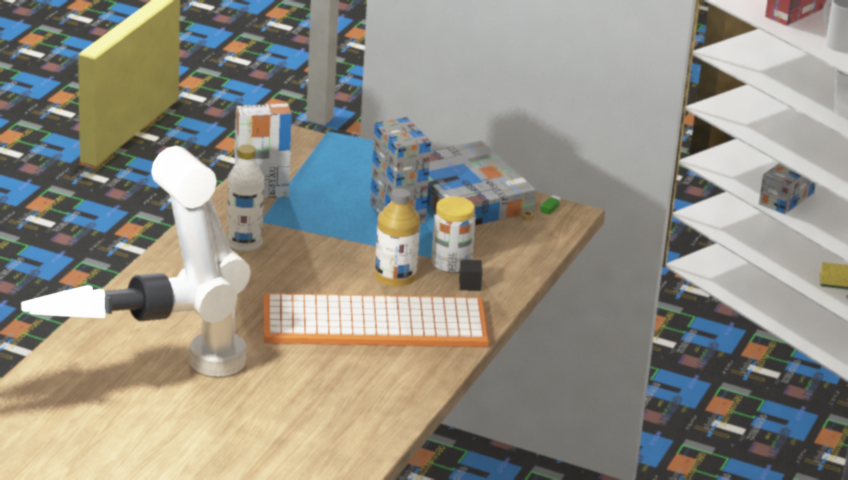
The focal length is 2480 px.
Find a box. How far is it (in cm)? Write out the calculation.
Position in the image: (478, 182)
Edges: (428, 193), (518, 174)
Size in pixels = √((518 − 428)² + (193 − 174)²) = 92 px
Physical size ≈ 16.8 cm
Depth = focal length × physical size / size in pixels = 2480 × 16.8 / 92 = 452.9 cm
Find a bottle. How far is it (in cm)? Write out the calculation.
Position in the image: (397, 241)
Edges: (395, 285), (400, 188)
Size in pixels = √((400 − 395)² + (285 − 188)²) = 97 px
Physical size ≈ 16.8 cm
Depth = focal length × physical size / size in pixels = 2480 × 16.8 / 97 = 429.5 cm
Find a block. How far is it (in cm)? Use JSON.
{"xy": [470, 275], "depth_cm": 410.6}
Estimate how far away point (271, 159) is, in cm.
430.5
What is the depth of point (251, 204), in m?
4.14
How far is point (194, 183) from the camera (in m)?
3.65
